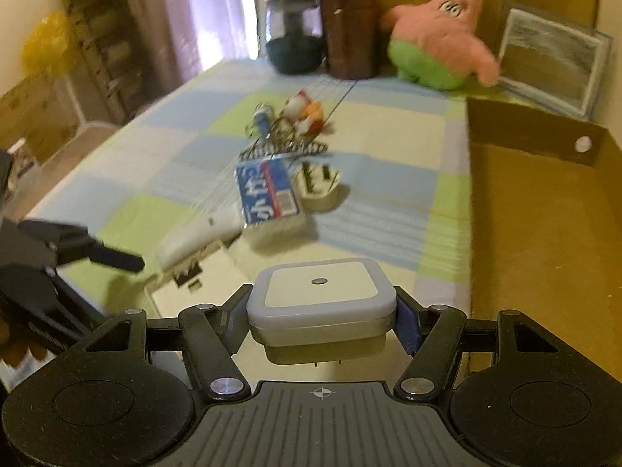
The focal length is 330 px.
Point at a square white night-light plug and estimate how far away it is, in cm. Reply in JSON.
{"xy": [321, 297], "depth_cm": 11.4}
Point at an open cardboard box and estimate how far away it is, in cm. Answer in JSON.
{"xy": [561, 243], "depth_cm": 25.4}
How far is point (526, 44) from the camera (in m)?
0.436
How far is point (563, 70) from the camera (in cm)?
39.9
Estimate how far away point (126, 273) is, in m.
0.280
